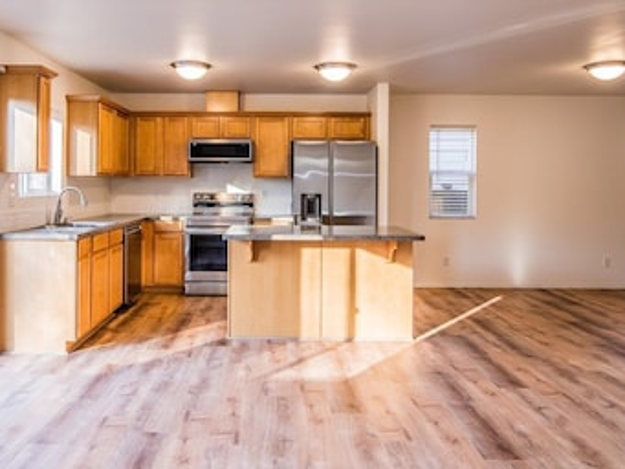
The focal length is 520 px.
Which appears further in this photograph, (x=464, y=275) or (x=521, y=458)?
(x=464, y=275)

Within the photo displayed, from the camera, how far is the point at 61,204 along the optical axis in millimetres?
4816

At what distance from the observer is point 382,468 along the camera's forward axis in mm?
2537

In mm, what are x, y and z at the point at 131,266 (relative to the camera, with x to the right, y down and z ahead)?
(-1974, 331, 5510)

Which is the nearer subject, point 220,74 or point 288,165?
point 220,74

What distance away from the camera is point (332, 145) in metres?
6.04

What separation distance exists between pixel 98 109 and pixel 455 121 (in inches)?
172

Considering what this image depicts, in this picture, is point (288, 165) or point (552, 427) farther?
point (288, 165)

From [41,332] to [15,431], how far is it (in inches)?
52.4

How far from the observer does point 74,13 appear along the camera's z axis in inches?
131

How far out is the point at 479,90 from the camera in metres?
6.46

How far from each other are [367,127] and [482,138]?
1570 mm

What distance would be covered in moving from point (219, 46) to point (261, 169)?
2273 millimetres

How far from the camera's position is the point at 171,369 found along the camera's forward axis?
368 cm

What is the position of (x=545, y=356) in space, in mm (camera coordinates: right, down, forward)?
(1756, 907, 4293)

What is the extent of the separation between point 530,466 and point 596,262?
5261 mm

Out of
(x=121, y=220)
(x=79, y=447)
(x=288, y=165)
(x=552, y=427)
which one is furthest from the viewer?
(x=288, y=165)

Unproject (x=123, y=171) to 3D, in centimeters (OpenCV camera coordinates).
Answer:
(-230, -78, 608)

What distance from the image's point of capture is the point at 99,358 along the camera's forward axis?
3844 millimetres

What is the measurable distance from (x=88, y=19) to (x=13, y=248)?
1.82 metres

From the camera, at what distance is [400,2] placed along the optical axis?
3.29 metres

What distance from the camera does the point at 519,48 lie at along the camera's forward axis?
4.47 metres

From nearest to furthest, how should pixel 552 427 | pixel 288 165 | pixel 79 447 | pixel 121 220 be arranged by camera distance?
pixel 79 447 < pixel 552 427 < pixel 121 220 < pixel 288 165
